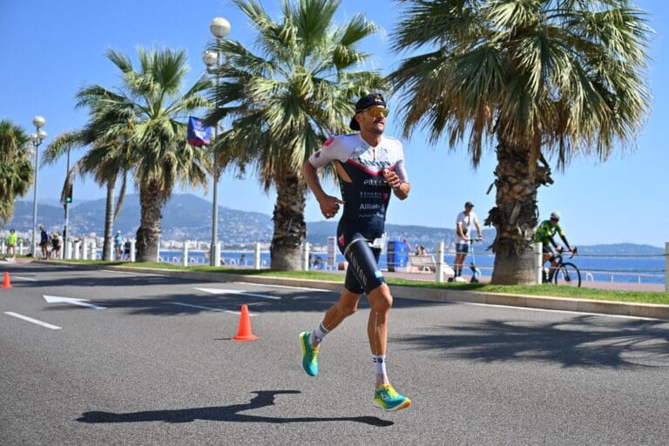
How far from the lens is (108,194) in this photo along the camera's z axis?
102 feet

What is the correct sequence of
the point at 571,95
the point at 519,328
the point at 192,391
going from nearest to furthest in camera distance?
the point at 192,391, the point at 519,328, the point at 571,95

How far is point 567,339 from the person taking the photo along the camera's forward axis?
780 centimetres

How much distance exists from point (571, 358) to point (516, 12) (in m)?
8.49

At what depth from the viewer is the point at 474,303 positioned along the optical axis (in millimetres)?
12594

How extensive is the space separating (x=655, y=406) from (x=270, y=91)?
15.3 meters

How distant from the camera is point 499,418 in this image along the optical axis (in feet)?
13.9

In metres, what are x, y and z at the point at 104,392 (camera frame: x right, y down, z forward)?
(-1.68, 1.24, 4.96)

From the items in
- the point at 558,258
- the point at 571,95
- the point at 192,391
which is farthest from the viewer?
the point at 558,258

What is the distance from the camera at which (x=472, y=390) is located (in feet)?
16.6

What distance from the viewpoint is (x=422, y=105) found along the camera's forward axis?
13750 mm

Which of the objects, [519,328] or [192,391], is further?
[519,328]

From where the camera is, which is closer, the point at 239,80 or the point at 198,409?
the point at 198,409

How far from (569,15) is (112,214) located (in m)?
23.3

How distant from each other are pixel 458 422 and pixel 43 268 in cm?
2520

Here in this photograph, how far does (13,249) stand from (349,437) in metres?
41.3

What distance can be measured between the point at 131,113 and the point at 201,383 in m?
23.5

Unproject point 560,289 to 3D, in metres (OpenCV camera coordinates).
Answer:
(4.26, 1.26, 12.80)

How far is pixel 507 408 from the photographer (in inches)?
177

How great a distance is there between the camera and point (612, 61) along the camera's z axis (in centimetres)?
1343

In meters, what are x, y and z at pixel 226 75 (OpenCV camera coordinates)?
(-3.11, -4.27, 19.61)

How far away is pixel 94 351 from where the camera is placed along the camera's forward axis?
22.4 feet

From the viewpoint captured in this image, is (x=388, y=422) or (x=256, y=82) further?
(x=256, y=82)
